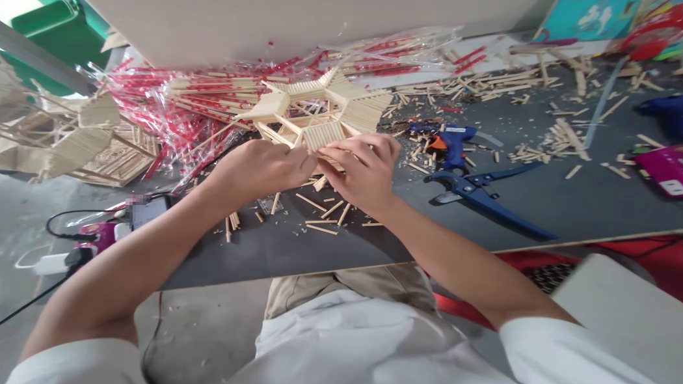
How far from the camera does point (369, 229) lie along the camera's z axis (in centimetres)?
34.5

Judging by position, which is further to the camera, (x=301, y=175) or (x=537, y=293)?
(x=537, y=293)

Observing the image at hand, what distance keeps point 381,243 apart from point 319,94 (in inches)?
12.94

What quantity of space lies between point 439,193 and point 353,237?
179mm

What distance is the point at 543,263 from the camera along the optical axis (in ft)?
1.99

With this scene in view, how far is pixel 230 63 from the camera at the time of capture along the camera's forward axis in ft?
1.44

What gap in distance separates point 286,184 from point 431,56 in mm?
536

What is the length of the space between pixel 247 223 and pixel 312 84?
33.3 centimetres

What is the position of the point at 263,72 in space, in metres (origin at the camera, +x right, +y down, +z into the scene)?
(-0.180, -0.362, 0.446)

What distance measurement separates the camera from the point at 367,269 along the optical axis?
38.6 centimetres

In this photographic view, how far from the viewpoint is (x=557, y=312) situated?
0.26 metres

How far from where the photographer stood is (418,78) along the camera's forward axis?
48.5 centimetres

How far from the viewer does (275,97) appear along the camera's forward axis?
313 mm

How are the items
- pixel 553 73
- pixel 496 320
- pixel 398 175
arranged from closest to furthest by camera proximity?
1. pixel 496 320
2. pixel 398 175
3. pixel 553 73

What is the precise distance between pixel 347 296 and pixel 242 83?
2.050 ft

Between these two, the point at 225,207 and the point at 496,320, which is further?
the point at 496,320

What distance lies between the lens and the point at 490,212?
365 millimetres

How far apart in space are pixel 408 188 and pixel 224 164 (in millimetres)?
303

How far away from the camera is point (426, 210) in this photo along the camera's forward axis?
377mm

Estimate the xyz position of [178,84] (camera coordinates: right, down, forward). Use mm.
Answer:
(-371, -326, 413)

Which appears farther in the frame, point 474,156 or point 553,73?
point 553,73

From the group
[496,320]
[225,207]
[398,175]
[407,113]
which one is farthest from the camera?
[407,113]

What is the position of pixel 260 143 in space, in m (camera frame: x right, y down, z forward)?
(-0.079, -0.062, 0.188)
